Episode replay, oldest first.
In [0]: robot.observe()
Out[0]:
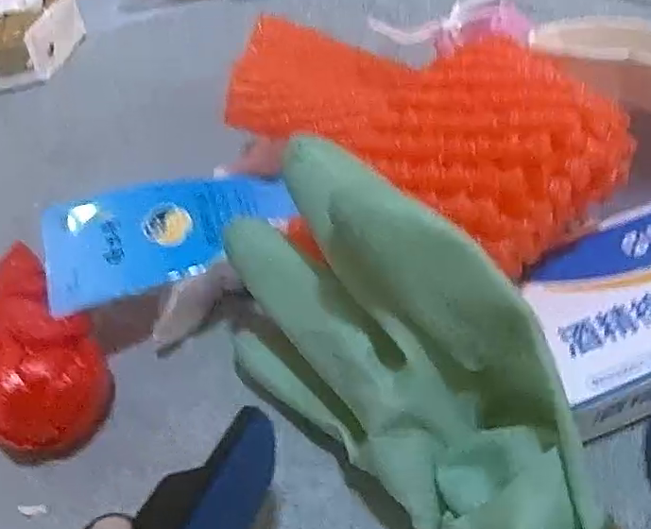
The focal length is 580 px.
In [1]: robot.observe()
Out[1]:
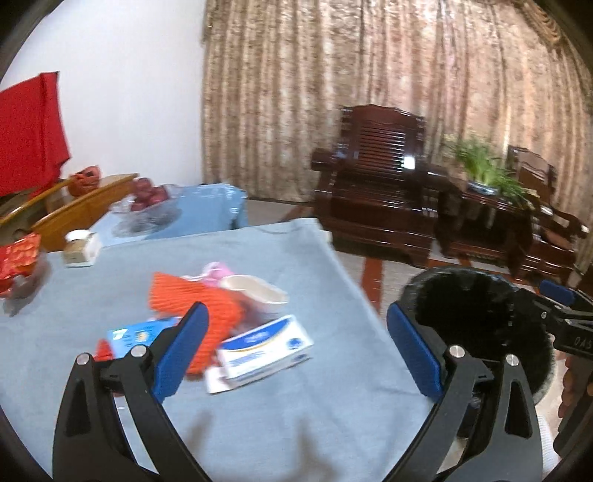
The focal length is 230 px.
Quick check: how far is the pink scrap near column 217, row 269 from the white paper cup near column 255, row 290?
8.7 cm.
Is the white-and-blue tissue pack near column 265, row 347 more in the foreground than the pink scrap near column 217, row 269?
Yes.
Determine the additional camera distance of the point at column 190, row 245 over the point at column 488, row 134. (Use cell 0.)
5.9 cm.
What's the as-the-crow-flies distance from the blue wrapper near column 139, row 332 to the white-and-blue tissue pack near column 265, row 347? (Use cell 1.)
18.3 cm.
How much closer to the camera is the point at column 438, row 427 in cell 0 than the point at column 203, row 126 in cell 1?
209.1 cm.
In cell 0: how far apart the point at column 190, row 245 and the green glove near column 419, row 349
10.5 cm.
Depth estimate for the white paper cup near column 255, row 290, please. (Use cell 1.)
27.7 cm.
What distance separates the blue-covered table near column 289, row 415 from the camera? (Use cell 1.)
19.6 cm.
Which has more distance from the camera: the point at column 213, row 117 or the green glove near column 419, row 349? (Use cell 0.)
The point at column 213, row 117.
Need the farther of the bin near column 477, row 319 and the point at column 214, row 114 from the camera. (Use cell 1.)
The point at column 214, row 114.
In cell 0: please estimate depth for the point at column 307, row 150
14.4 cm.
